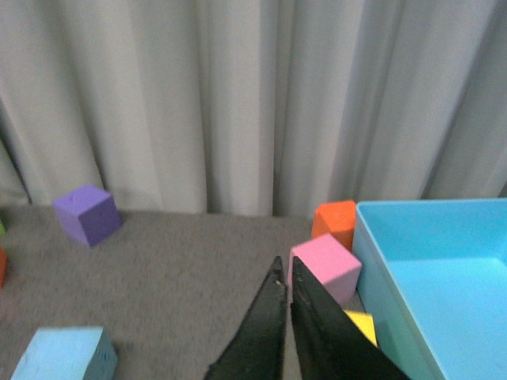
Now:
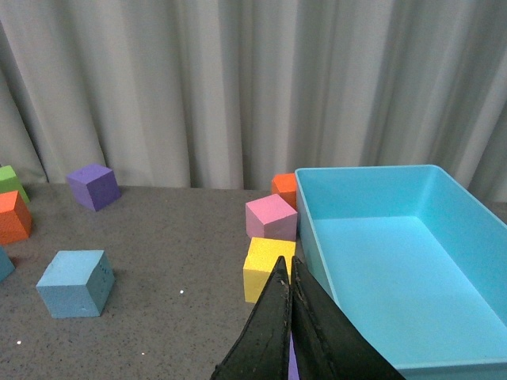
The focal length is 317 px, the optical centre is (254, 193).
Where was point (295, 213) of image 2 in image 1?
[358, 264]
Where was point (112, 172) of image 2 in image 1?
[110, 198]
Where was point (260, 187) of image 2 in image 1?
[291, 211]
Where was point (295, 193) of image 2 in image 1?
[352, 232]
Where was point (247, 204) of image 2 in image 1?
[293, 249]
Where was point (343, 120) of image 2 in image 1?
[402, 135]
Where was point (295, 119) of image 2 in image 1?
[344, 134]
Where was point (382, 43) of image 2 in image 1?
[472, 39]
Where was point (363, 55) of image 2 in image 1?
[442, 54]
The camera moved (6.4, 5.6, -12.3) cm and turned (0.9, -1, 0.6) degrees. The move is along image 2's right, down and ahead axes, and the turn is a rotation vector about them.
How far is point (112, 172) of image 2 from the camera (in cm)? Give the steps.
Same point in image 1: (110, 198)
Lens distortion: small
Corrected for the turn = (110, 198) rotated by (-0.9, 1, -0.6) degrees = (117, 204)
Parallax in y = 204 - 172 = 32 px
Pixels from centre = 204 - 193 = 11 px
Depth = (focal length * move down - pixels from centre * move ahead) / parallax = (317 * 5.6 - 11 * (-12.3)) / 32 = (1775.2 - (-135.3)) / 32 = 1910.5 / 32 = 59.7 cm
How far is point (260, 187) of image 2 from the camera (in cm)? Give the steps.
Same point in image 1: (291, 211)
Lens distortion: small
Corrected for the turn = (291, 211) rotated by (-0.9, 1, -0.6) degrees = (297, 216)
Parallax in x = 297 - 260 = 37 px
Pixels from centre = 297 - 254 = 43 px
Depth = (focal length * move right - pixels from centre * move ahead) / parallax = (317 * 6.4 - 43 * (-12.3)) / 37 = (2028.8 - (-528.9)) / 37 = 2557.7 / 37 = 69.1 cm
